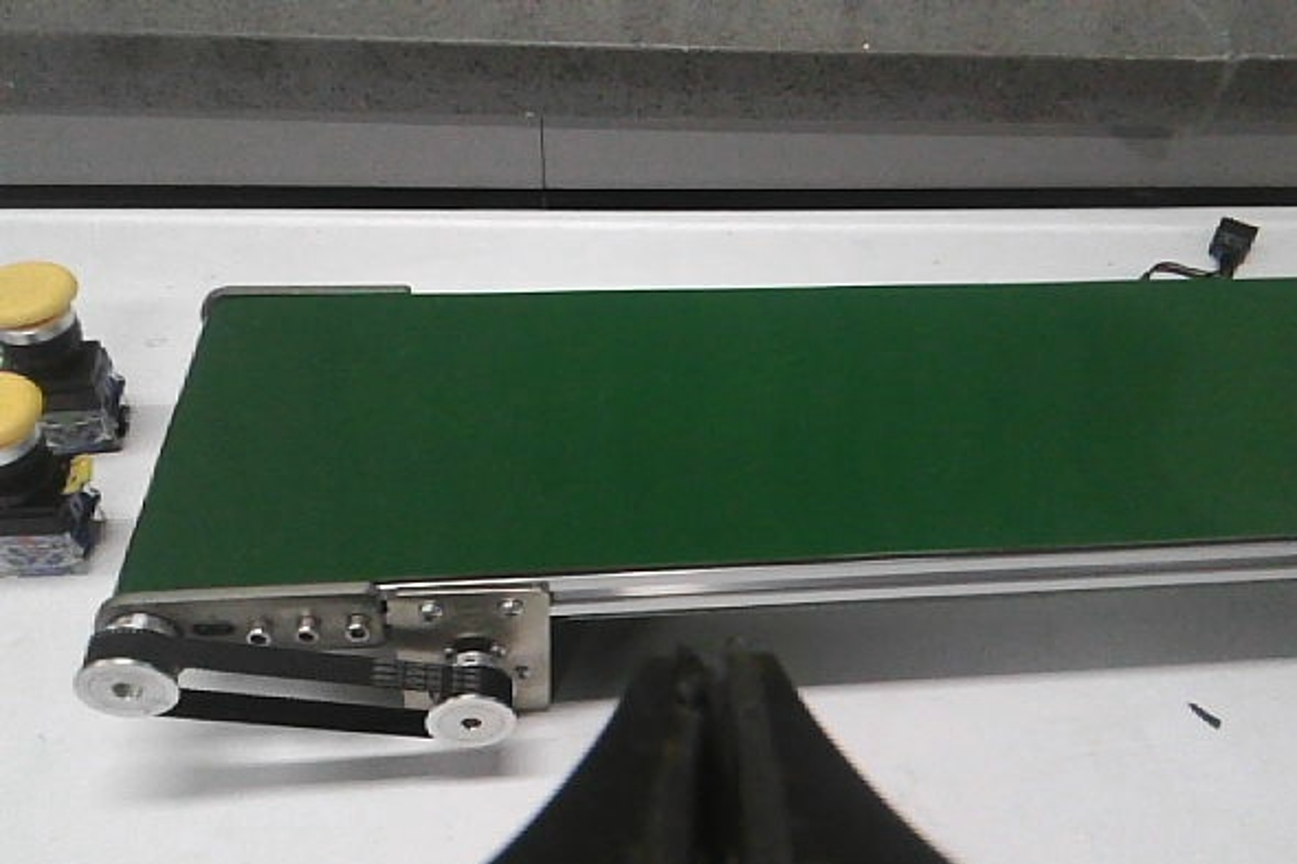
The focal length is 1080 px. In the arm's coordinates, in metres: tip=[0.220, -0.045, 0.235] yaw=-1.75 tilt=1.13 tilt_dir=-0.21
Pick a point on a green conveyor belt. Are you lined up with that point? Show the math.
Green conveyor belt: pixel (363, 438)
Where the gripper would land if lowered straight down: below the image
Error right in the image ~ -0.104 m
Error up in the image ~ 0.218 m
Image right, in the arm's axes = (cos(yaw), sin(yaw)) = (cos(-1.75), sin(-1.75)) = (-0.178, -0.984)
Image up, in the arm's axes = (-sin(yaw), cos(yaw)) = (0.984, -0.178)
Move = error right * image right + error up * image up = -0.104 * (-0.178, -0.984) + 0.218 * (0.984, -0.178) = (0.233, 0.064) m
Target = tip + move = (0.220, -0.045) + (0.233, 0.064) = (0.453, 0.019) m
Length of the move = sqrt(0.233**2 + 0.064**2) = 0.242 m
Lined up (within 0.02 m)? 0.242 >= 0.02, so no
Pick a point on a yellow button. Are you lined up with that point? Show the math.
Yellow button: pixel (36, 286)
Where the gripper would land if lowered straight down: below the image
Error right in the image ~ -0.241 m
Error up in the image ~ 0.287 m
Image right, in the arm's axes = (cos(yaw), sin(yaw)) = (cos(-1.75), sin(-1.75)) = (-0.178, -0.984)
Image up, in the arm's axes = (-sin(yaw), cos(yaw)) = (0.984, -0.178)
Move = error right * image right + error up * image up = -0.241 * (-0.178, -0.984) + 0.287 * (0.984, -0.178) = (0.325, 0.186) m
Target = tip + move = (0.220, -0.045) + (0.325, 0.186) = (0.545, 0.141) m
Length of the move = sqrt(0.325**2 + 0.186**2) = 0.374 m
Lined up (within 0.02 m)? 0.374 >= 0.02, so no
